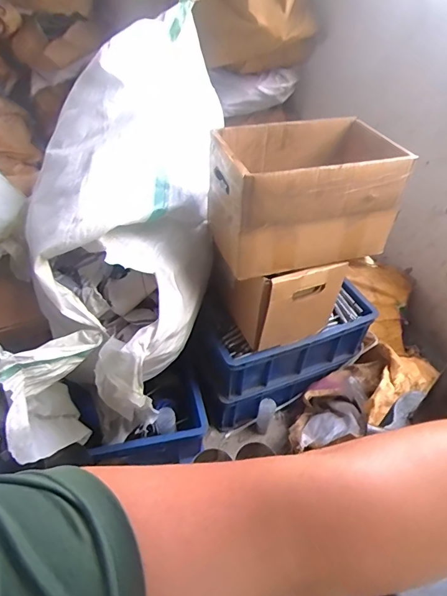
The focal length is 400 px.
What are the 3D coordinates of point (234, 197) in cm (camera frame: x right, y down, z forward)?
(1.8, -16.0, 63.6)

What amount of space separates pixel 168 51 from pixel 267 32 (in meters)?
0.43

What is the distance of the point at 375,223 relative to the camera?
2.370 feet

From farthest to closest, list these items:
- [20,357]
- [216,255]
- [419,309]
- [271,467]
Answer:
[419,309] → [216,255] → [20,357] → [271,467]

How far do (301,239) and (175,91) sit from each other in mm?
577

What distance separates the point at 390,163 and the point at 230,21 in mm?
825

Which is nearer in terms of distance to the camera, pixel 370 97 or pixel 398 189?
pixel 398 189

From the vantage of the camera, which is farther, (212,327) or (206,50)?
(206,50)

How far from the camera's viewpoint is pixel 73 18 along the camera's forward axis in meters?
1.48

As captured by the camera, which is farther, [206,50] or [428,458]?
[206,50]

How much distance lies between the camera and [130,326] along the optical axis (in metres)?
0.79

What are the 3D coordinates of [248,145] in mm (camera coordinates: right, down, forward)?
(47, -282, 736)

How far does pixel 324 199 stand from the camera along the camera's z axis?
25.46 inches

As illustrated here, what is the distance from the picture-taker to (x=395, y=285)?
1189mm

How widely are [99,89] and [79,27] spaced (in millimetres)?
930

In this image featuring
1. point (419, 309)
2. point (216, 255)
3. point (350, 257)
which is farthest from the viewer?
point (419, 309)

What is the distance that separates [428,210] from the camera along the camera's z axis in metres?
1.15

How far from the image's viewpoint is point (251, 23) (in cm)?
120.4

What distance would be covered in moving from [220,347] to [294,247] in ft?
1.00

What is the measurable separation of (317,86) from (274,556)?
1.50m

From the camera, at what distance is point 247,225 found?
63.6cm

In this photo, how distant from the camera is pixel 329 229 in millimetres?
703

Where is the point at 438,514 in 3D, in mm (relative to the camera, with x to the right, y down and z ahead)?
(113, 113, 212)
